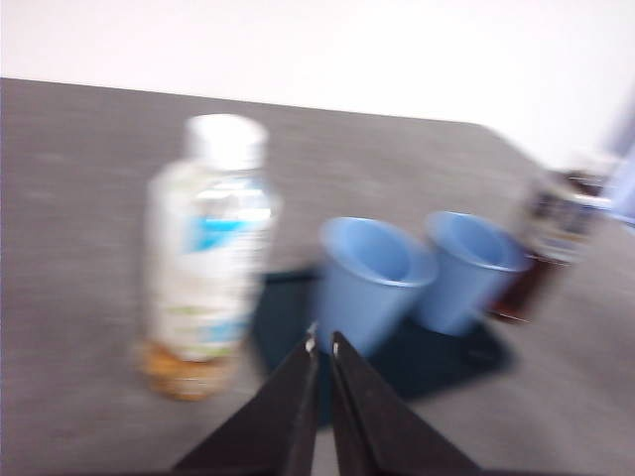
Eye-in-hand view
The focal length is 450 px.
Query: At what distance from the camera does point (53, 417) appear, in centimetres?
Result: 29.9 centimetres
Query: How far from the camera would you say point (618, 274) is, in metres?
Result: 0.723 metres
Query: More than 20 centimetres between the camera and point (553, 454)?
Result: yep
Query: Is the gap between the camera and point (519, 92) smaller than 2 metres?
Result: yep
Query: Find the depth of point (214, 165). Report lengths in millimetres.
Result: 212 millimetres
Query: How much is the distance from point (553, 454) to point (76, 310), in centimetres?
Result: 42.7 centimetres
